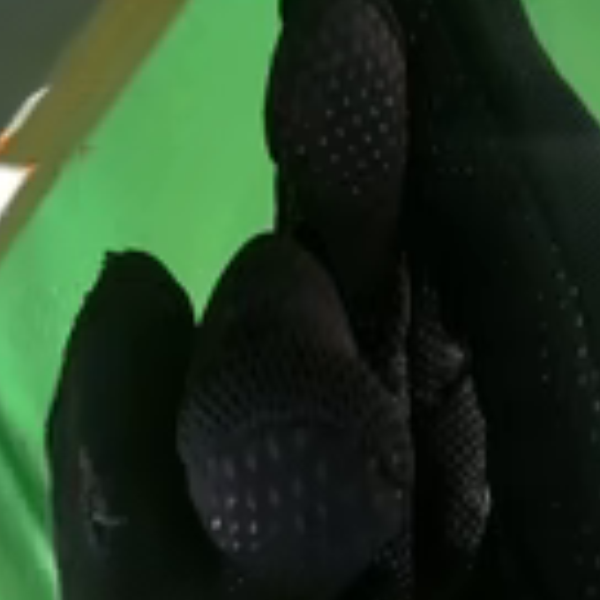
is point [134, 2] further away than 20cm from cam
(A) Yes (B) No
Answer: (A) Yes
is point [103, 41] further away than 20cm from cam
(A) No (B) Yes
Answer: (B) Yes
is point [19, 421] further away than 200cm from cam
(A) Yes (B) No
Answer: (B) No
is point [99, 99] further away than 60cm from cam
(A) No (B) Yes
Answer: (A) No
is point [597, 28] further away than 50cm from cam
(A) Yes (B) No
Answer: (A) Yes
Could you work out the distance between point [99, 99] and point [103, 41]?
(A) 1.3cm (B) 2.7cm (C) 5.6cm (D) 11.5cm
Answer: (C) 5.6cm
